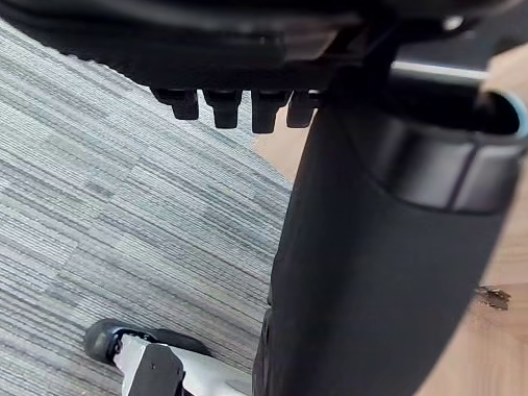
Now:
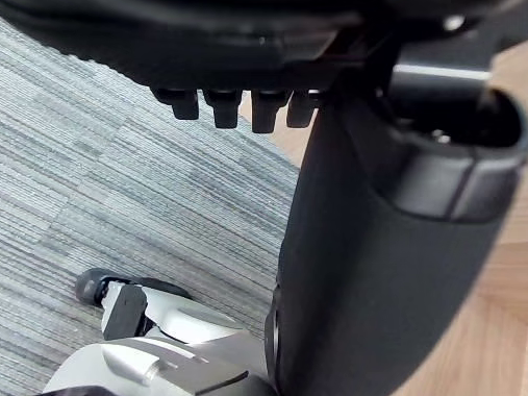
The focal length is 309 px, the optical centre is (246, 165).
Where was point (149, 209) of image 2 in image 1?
[163, 253]
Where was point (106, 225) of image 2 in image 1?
[118, 271]
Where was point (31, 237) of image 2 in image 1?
[38, 286]
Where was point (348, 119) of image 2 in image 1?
on the gripper
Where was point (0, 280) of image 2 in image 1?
[2, 337]
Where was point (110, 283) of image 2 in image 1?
[124, 337]
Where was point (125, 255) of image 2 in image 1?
[137, 304]
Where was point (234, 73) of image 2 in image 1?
on the gripper
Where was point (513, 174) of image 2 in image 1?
on the gripper
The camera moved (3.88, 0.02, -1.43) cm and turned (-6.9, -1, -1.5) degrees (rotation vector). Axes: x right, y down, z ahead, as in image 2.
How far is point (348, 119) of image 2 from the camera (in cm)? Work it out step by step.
Match in image 1: it moves with the camera, so can't triangulate
Depth by eye ≈ 5.0 cm
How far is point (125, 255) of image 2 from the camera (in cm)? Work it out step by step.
Match in image 1: (137, 304)
Lens distortion: small
With the camera's turn undone = (137, 304) rotated by (6.9, 1, 1.5) degrees = (145, 258)
Shift in x = 145 − 125 = 20 px
Pixels from centre = 145 − 246 = -101 px
Depth = (focal length × move right − pixels from centre × move ahead) ÷ shift = (309 × 3.88 − (-101) × (-1.43)) ÷ 20 = (1198.92 − 144.43) ÷ 20 = 1054.49 ÷ 20 = 52.7 cm
